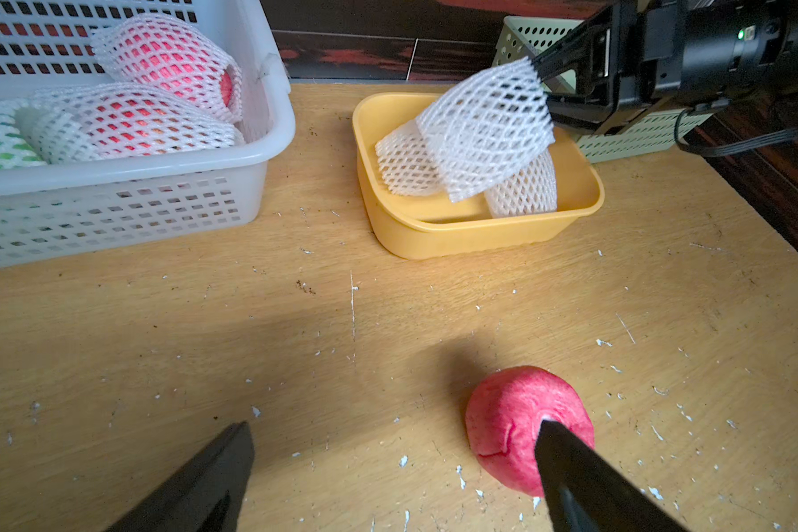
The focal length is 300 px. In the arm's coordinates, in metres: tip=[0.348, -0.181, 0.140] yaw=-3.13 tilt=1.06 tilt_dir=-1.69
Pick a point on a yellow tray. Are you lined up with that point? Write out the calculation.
Yellow tray: pixel (424, 227)
Going straight down, the gripper lands at: (345, 458)
Gap right in the picture ≈ 0.043 m
Gap up in the picture ≈ 0.142 m
Picture right, in the arm's axes = (cos(yaw), sin(yaw)) = (cos(-3.13), sin(-3.13)) = (-1.000, -0.012)
Picture up, in the arm's axes = (-sin(yaw), cos(yaw)) = (0.012, -1.000)
Move = gap right × picture right + gap up × picture up = 0.043 × (-1.000, -0.012) + 0.142 × (0.012, -1.000) = (-0.041, -0.143) m
Goal = tip + move = (0.348, -0.181) + (-0.041, -0.143) = (0.307, -0.324) m
Distance to move = √((-0.041)² + (-0.143)²) = 0.149 m
Lined up (within 0.02 m)? 0.149 ≥ 0.02, so no
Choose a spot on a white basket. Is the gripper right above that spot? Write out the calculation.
White basket: pixel (145, 195)
Going straight down, the gripper lands at: (345, 458)
Gap right in the picture ≈ -0.142 m
Gap up in the picture ≈ 0.127 m
Picture right, in the arm's axes = (cos(yaw), sin(yaw)) = (cos(-3.13), sin(-3.13)) = (-1.000, -0.012)
Picture up, in the arm's axes = (-sin(yaw), cos(yaw)) = (0.012, -1.000)
Move = gap right × picture right + gap up × picture up = -0.142 × (-1.000, -0.012) + 0.127 × (0.012, -1.000) = (0.144, -0.125) m
Goal = tip + move = (0.348, -0.181) + (0.144, -0.125) = (0.492, -0.306) m
Distance to move = √(0.144² + (-0.125)²) = 0.191 m
Lined up (within 0.02 m)? 0.191 ≥ 0.02, so no
